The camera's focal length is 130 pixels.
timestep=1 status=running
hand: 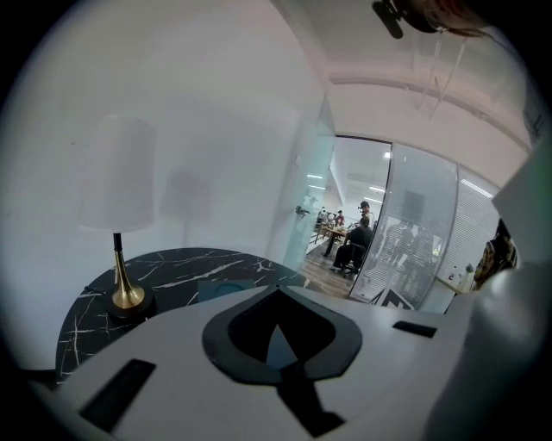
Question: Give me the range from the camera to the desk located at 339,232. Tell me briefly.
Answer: Depth: 2.94 m.

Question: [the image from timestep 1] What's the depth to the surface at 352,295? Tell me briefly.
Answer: 1.71 m or so.

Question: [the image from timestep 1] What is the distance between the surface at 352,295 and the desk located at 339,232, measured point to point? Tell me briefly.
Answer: Roughly 1.57 m in a straight line.

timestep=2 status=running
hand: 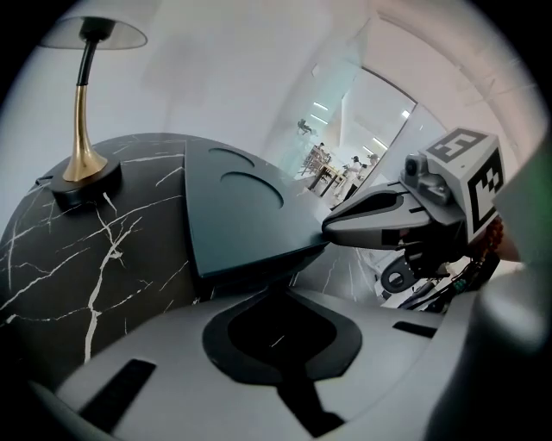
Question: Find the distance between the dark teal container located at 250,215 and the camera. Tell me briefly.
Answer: 0.12 m, roughly.

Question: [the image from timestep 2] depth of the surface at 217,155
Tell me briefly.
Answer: That's 0.18 m.

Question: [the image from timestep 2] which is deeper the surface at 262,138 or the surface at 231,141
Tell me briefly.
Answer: The surface at 262,138 is the farther one.

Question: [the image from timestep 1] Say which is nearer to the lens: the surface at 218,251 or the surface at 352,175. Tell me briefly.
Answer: The surface at 218,251, I think.

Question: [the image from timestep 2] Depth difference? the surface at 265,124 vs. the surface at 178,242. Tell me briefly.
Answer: 0.60 m, approximately.

